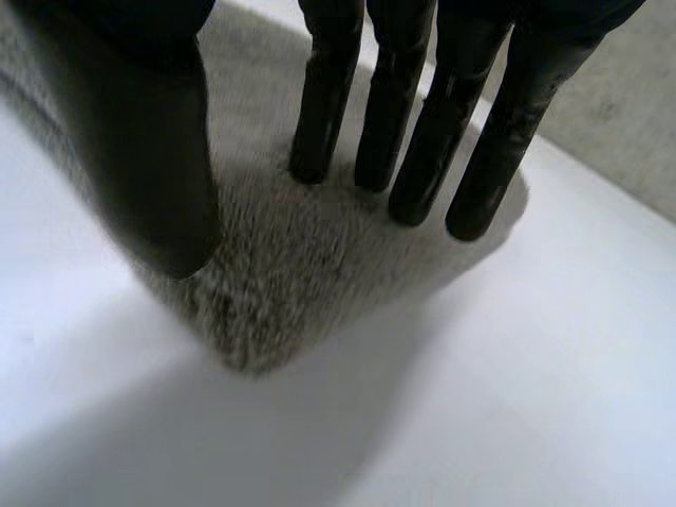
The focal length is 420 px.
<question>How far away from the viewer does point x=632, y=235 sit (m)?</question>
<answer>Roughly 0.428 metres.</answer>
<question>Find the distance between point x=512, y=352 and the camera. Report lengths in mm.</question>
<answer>Estimated at 193 millimetres.</answer>
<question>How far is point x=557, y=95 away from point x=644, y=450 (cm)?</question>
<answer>roughly 54.9 centimetres</answer>
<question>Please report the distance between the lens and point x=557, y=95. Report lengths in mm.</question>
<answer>I'd say 594 millimetres.</answer>
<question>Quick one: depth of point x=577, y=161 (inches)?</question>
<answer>23.3 inches.</answer>
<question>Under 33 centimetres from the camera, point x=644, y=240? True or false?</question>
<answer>false</answer>
